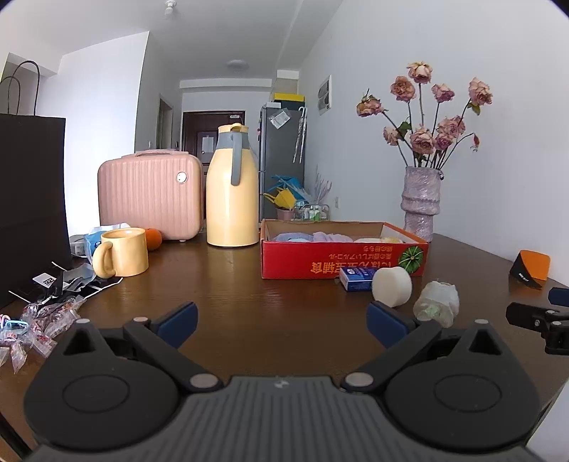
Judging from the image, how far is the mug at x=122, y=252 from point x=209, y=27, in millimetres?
3114 millimetres
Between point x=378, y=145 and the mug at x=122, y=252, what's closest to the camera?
the mug at x=122, y=252
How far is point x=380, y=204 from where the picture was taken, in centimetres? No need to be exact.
148 centimetres
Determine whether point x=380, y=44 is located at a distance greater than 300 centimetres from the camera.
no
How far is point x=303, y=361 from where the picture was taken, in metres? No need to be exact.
0.26 metres
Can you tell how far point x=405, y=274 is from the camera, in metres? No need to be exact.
0.36 metres
